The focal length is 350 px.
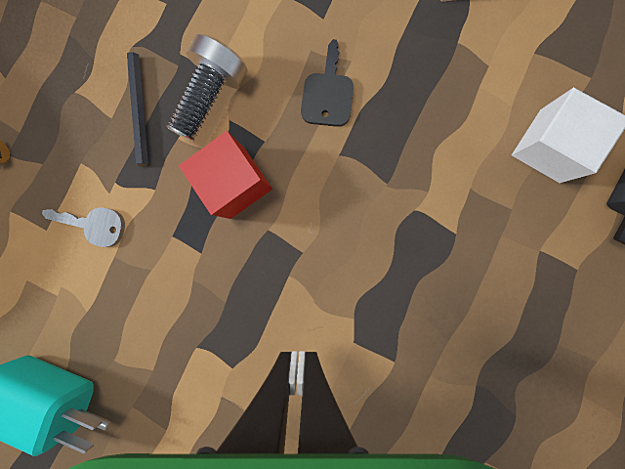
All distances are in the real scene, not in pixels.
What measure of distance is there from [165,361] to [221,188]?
4.21 inches

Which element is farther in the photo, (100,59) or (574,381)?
(100,59)

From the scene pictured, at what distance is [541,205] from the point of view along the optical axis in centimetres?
18.2

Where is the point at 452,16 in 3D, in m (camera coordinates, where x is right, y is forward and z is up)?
(0.076, 0.188, 0.118)

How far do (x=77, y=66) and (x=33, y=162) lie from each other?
63 mm

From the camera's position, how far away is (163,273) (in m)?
0.20

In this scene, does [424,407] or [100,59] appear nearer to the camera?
[424,407]

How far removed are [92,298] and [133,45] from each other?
0.15 metres

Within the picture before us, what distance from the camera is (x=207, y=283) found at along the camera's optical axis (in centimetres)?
19.7

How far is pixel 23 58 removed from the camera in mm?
210

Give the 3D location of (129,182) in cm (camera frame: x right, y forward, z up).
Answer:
(-10.7, 20.3, 3.0)

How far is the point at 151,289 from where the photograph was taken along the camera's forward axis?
0.20 m

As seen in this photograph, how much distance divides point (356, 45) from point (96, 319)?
216 millimetres

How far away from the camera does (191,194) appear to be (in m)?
0.20

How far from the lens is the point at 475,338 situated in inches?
7.22

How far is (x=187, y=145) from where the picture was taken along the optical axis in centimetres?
20.0
